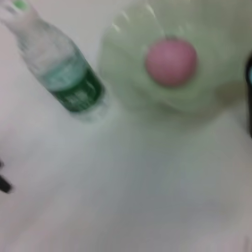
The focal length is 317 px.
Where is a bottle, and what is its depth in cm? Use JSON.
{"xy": [70, 79], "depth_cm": 36.2}
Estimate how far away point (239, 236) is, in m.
0.31
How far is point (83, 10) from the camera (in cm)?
58.8
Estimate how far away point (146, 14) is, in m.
0.47
